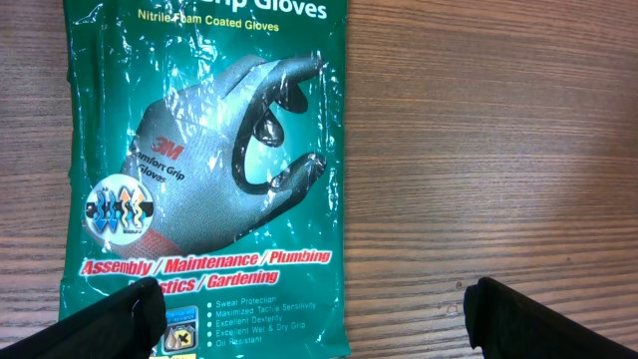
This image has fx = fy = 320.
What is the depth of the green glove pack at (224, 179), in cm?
15.2
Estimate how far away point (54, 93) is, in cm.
15.3
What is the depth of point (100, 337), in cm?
6.9
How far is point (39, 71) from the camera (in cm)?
15.2
